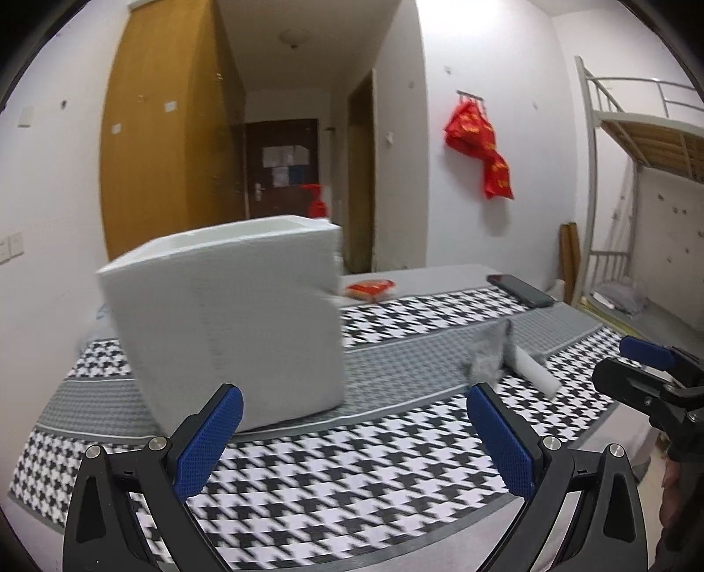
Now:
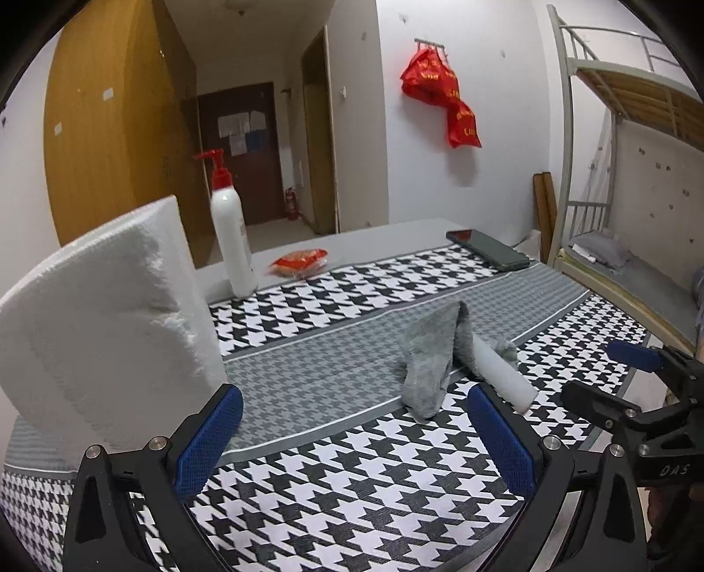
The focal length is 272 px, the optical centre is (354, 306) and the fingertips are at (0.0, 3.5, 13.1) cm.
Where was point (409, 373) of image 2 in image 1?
[474, 365]
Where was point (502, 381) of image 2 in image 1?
[535, 376]
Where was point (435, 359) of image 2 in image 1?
[491, 357]
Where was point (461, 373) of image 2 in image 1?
[506, 371]
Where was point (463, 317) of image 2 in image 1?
[509, 331]
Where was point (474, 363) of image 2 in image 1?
[515, 363]
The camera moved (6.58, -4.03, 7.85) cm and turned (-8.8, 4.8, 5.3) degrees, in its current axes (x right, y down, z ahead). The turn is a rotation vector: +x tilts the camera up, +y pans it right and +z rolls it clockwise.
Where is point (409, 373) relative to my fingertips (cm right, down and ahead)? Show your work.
Same point in image 1: (474, 365)
Lens distortion: small
Corrected for the turn = (474, 365) rotated by (8.8, -4.8, -5.3) degrees = (449, 312)
Shift in y = 312 - 373 = -61 px
Pixels from centre = 312 - 306 = 6 px
Depth = (focal length * move down - pixels from centre * move ahead) / shift = (272 * (-4.03) - 6 * 7.85) / (-61) = (-1096.16 - 47.1) / (-61) = -1143.26 / (-61) = 18.7 cm
Right of the camera: about 4.0 cm
Down from the camera: about 4.7 cm
From the fingertips = (right, down, depth) - fingertips = (4.0, 4.7, 18.7) - (0.0, 3.5, 13.1) = (4.0, 1.2, 5.6) cm
Between the fingers? no
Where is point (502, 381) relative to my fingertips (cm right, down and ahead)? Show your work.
Same point in image 1: (535, 376)
Lens distortion: large, but it has little effect on this depth
Corrected for the turn = (535, 376) rotated by (8.8, -4.8, -5.3) degrees = (504, 316)
Shift in y = 316 - 381 = -65 px
Pixels from centre = 316 - 306 = 10 px
Depth = (focal length * move down - pixels from centre * move ahead) / shift = (272 * (-4.03) - 10 * 7.85) / (-65) = (-1096.16 - 78.5) / (-65) = -1174.66 / (-65) = 18.1 cm
Right of the camera: about 11.4 cm
Down from the camera: about 5.8 cm
From the fingertips = (right, down, depth) - fingertips = (11.4, 5.8, 18.1) - (0.0, 3.5, 13.1) = (11.4, 2.3, 5.0) cm
Between the fingers? no
